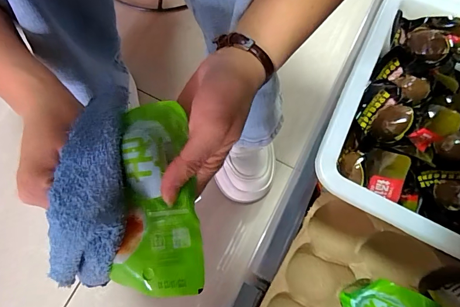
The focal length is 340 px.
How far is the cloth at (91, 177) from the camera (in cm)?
24.2
